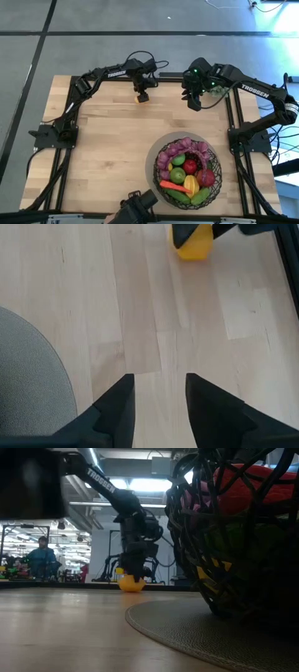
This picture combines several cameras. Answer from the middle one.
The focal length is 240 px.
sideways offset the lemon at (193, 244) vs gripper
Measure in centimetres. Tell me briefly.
6.4 cm to the right, more or less.

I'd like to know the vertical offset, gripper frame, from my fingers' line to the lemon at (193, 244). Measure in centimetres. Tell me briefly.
Around 7.4 cm up, I think.

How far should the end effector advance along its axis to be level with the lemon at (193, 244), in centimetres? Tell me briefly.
That'd be 24.1 cm.

